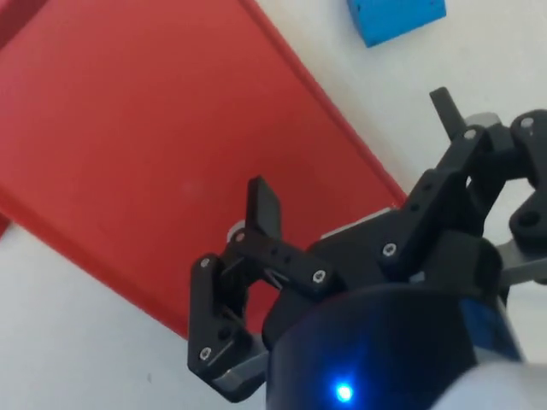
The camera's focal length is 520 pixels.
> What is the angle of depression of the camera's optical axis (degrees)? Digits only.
55
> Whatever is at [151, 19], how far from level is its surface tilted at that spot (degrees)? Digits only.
0
